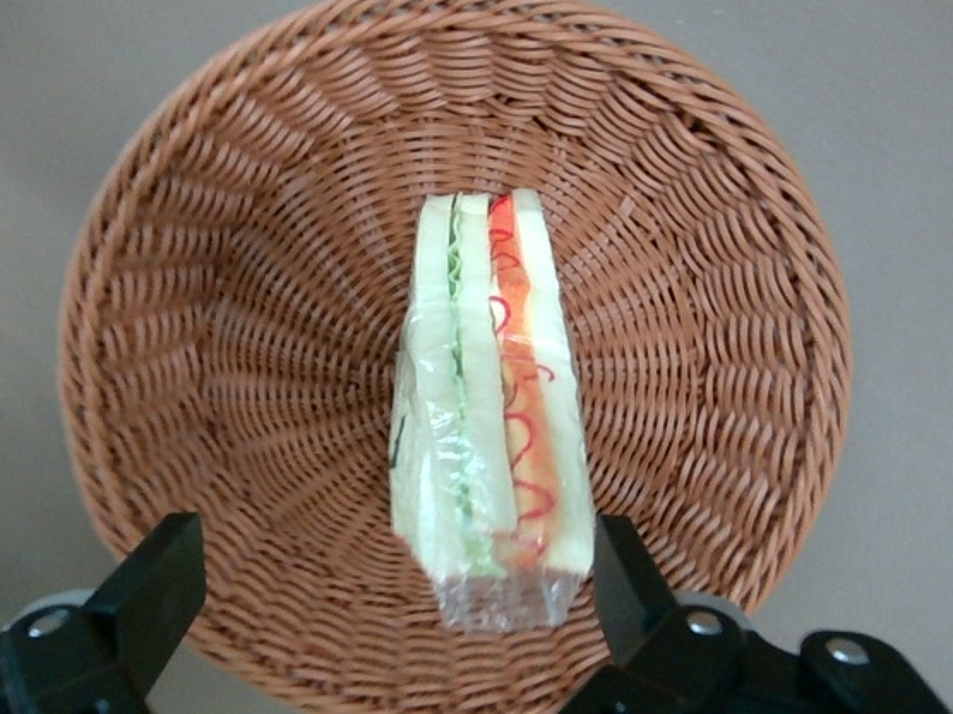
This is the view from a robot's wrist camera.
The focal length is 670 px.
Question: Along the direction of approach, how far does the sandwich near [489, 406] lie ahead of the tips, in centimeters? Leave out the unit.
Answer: 4.3

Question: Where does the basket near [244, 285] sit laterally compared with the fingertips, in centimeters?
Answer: left by 7.7

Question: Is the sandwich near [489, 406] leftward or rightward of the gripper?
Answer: right

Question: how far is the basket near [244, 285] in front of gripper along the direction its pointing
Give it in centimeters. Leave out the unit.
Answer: 13.1

